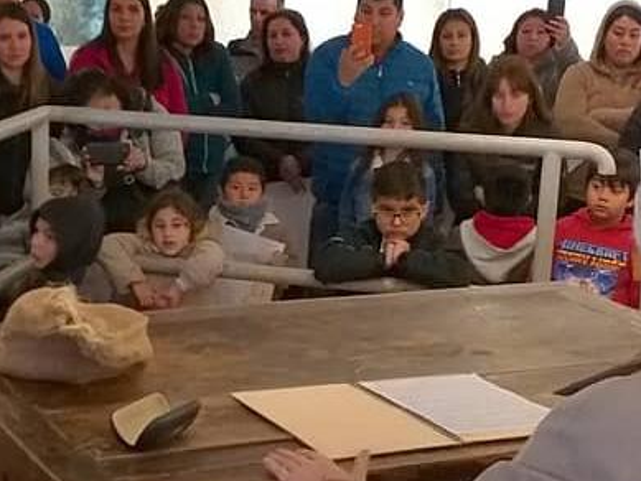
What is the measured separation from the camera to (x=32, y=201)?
4346 mm

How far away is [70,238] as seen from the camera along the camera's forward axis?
394 centimetres

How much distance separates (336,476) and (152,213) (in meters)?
2.28

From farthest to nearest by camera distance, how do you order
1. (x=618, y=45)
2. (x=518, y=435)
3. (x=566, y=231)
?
1. (x=618, y=45)
2. (x=566, y=231)
3. (x=518, y=435)

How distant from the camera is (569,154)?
13.3 feet

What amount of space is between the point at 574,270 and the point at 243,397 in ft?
6.60

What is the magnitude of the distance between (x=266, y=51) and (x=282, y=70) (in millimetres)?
96

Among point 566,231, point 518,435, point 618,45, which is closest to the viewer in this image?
point 518,435

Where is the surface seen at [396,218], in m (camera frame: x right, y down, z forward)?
(0.20, -0.06, 4.18)

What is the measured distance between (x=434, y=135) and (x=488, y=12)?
4.46 metres

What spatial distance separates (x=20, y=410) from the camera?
2.19 meters

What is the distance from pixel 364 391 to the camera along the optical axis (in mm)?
2391

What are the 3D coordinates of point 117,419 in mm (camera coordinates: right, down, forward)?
(-272, 240, 2106)

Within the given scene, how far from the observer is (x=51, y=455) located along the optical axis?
2.03 metres

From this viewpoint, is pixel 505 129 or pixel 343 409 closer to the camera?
pixel 343 409

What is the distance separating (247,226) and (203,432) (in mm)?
2518

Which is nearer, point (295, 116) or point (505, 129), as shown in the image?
point (505, 129)

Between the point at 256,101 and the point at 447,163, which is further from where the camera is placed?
the point at 256,101

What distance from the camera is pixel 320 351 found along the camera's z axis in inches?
103

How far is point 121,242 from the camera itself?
13.8 ft

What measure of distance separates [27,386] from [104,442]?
27 centimetres

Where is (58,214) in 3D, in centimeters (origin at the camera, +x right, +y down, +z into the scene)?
(-66, -6, 395)

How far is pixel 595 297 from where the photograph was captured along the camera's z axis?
3064mm
